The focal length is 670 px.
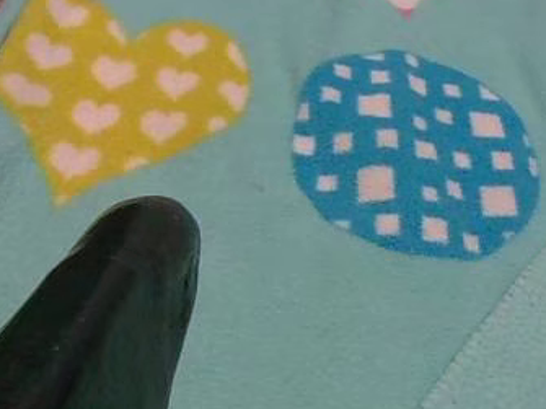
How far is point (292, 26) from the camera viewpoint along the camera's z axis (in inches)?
14.68

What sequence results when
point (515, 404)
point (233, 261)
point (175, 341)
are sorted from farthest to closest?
point (233, 261)
point (515, 404)
point (175, 341)

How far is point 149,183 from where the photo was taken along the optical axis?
29.8 centimetres

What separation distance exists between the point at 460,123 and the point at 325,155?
0.08 m

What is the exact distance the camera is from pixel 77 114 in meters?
0.32

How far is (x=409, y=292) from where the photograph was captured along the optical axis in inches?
10.81

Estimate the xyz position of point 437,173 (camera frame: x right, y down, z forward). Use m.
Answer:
(0.081, -0.015, 0.318)

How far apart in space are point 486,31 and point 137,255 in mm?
366

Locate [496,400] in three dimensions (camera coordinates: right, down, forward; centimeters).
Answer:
(8.6, 7.5, 24.6)

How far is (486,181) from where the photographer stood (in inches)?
12.57

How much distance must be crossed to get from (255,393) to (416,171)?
0.14 meters

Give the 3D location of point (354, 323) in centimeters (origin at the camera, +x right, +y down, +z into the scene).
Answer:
(3.3, 4.8, 26.5)

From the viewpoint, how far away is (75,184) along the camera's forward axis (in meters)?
0.29

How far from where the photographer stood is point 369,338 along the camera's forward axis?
26.1cm

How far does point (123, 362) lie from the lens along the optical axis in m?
0.07

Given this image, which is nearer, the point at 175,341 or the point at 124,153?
the point at 175,341

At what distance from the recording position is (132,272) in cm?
7.9

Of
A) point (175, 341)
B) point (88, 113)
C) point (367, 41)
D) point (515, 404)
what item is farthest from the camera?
point (367, 41)

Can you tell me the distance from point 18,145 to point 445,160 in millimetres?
195

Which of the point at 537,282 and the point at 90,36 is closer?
the point at 537,282
